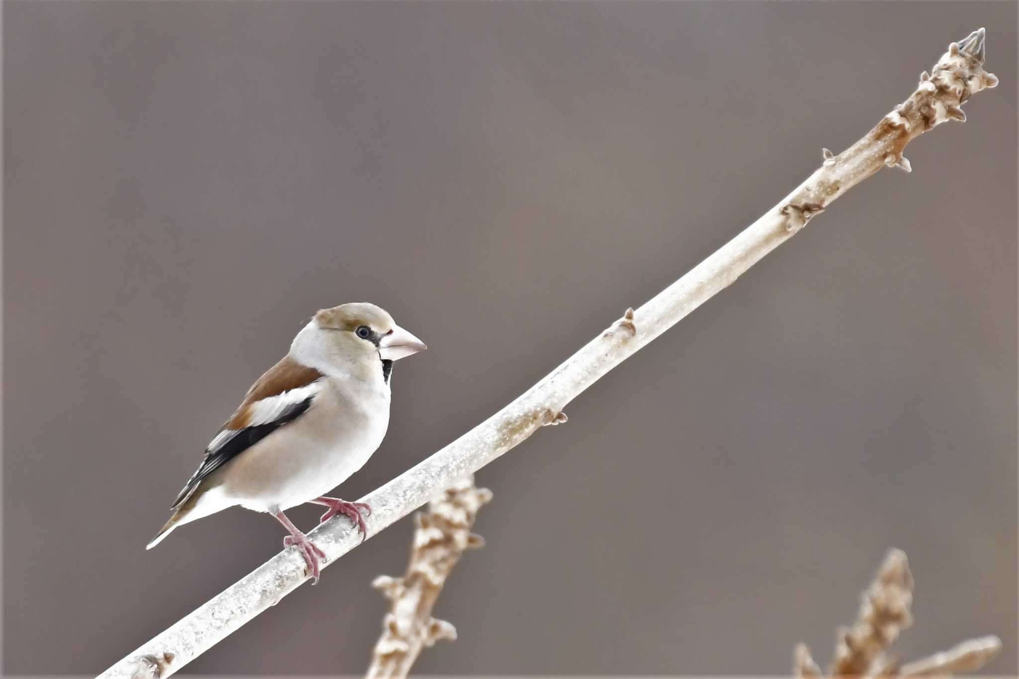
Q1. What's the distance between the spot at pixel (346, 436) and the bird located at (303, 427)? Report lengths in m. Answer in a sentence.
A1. My estimate is 0.025 m.

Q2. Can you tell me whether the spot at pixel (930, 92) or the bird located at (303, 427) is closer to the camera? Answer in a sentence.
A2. It's the spot at pixel (930, 92).

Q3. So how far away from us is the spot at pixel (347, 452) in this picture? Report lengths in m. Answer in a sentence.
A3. Its depth is about 0.618 m.

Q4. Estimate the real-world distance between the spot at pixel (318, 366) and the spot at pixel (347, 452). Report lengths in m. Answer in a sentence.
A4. That's roughly 0.053 m.

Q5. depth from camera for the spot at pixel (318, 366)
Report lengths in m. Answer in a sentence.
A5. The depth is 0.651 m.

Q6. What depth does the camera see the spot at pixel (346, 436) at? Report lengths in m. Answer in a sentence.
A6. It's about 0.618 m away.

